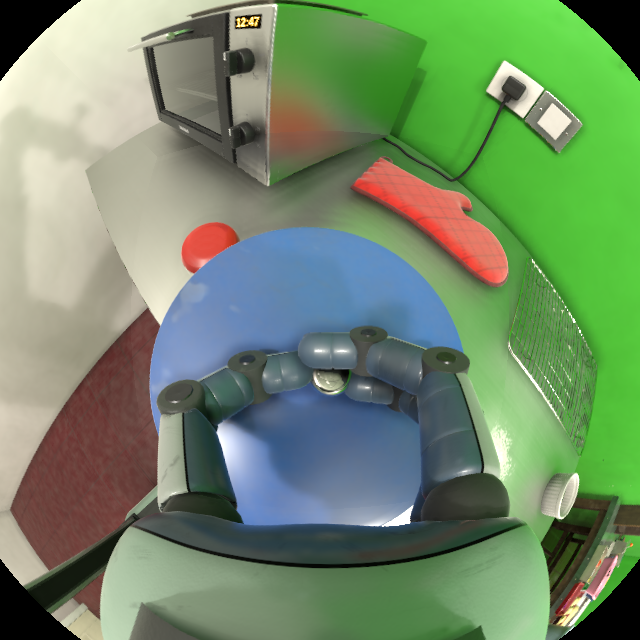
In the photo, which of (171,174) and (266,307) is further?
(171,174)

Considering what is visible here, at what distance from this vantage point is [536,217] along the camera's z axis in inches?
12.75

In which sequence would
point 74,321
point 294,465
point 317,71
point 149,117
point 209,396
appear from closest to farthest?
point 209,396
point 294,465
point 317,71
point 149,117
point 74,321

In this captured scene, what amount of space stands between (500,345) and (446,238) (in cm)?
17.9

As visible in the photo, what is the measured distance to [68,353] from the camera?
0.65m

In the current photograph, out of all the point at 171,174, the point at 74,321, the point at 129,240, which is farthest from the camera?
the point at 74,321

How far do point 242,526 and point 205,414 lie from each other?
5.6cm

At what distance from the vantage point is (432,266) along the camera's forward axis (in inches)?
12.19

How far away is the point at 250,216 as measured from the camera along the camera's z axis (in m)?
0.29

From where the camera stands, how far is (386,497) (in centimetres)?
10.6

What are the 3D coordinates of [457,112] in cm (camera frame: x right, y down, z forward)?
(27.3, -41.3, 29.4)

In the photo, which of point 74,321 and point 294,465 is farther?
point 74,321

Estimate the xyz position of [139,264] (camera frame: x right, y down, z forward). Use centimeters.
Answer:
(-23.6, -7.2, 24.7)

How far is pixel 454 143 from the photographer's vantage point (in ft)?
1.16

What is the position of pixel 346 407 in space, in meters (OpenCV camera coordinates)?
(0.014, 0.046, 0.119)

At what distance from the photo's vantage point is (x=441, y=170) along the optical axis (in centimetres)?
41.5

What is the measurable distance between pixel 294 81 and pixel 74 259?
0.86 m

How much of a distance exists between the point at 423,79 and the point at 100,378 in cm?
163.9

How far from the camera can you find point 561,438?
0.25m

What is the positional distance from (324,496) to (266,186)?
370 millimetres

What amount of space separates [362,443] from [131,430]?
1.22 meters

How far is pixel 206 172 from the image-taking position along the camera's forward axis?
0.31 m
